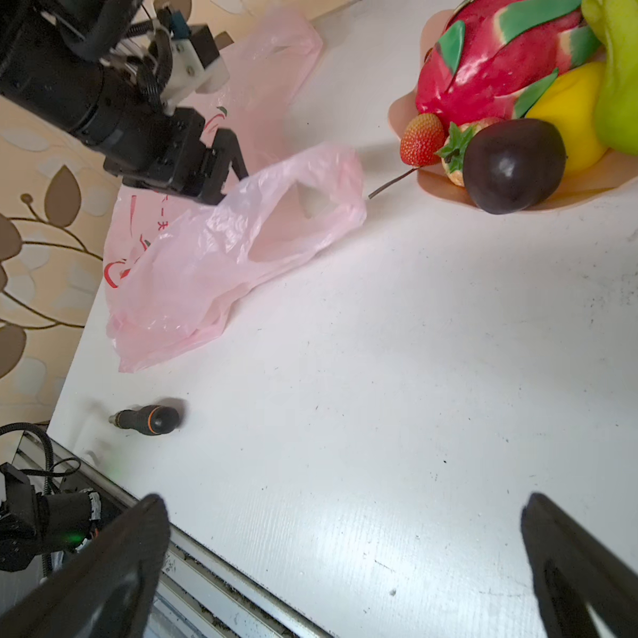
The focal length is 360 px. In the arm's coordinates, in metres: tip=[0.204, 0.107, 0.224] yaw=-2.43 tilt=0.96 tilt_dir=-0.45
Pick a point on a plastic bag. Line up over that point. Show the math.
Plastic bag: pixel (232, 244)
Going straight down, the gripper lands at: (481, 480)
Offset right in the image ≈ -0.212 m
Offset up in the image ≈ 0.216 m
Image right, in the arm's axes = (cos(yaw), sin(yaw)) = (cos(-2.43), sin(-2.43)) = (-0.757, -0.653)
Image up, in the arm's axes = (-sin(yaw), cos(yaw)) = (0.653, -0.757)
Move = offset right × image right + offset up × image up = -0.212 × (-0.757, -0.653) + 0.216 × (0.653, -0.757) = (0.302, -0.025) m
Target = tip + move = (0.204, 0.107) + (0.302, -0.025) = (0.506, 0.082) m
Distance to move = √(0.302² + (-0.025)²) = 0.303 m
Lined up before the move (within 0.02 m)? 0.303 ≥ 0.02, so no
